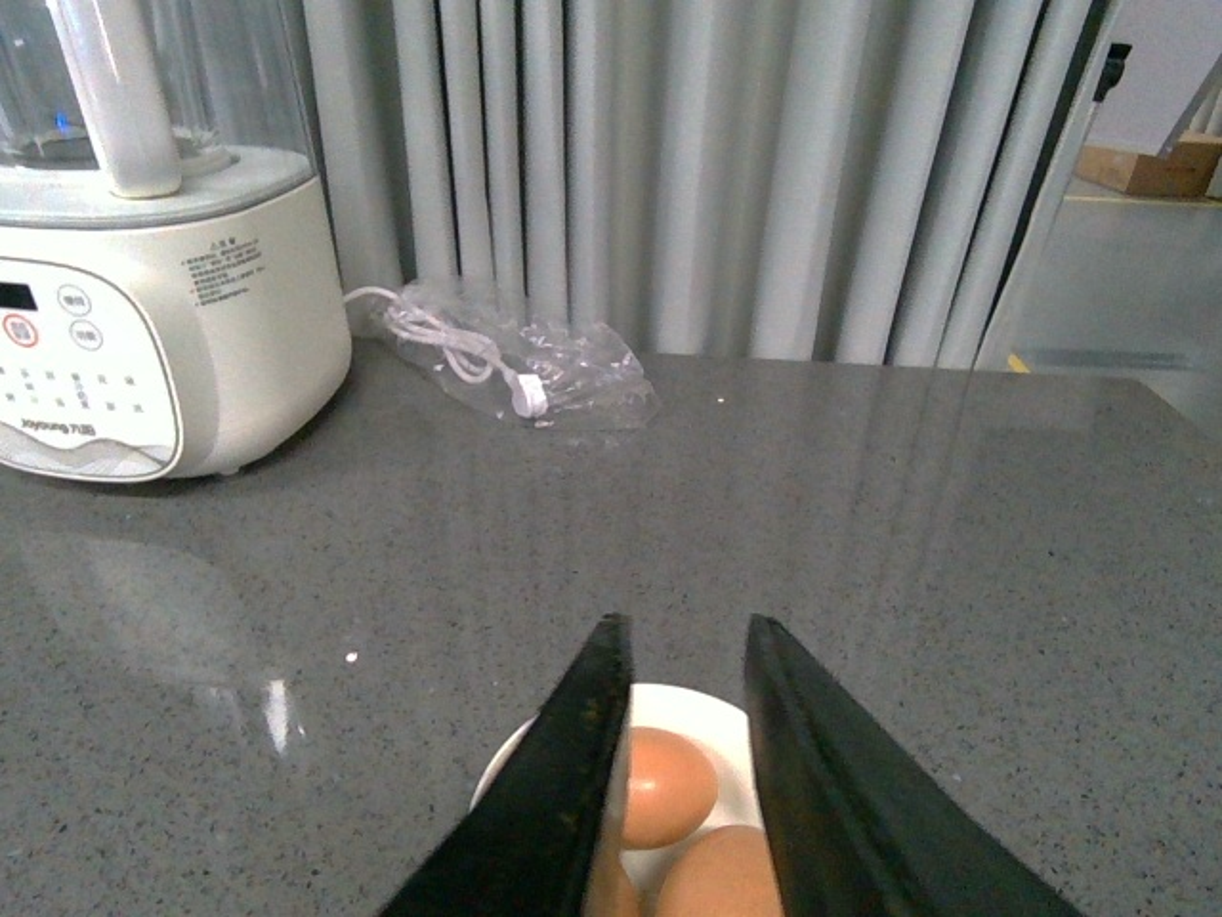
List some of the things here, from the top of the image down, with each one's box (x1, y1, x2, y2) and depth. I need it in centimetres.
clear plastic bag: [348, 279, 661, 430], 58.6 cm
white power cord: [344, 287, 548, 418], 58.5 cm
white bowl: [472, 684, 764, 902], 28.6 cm
orange egg: [622, 728, 718, 850], 26.1 cm

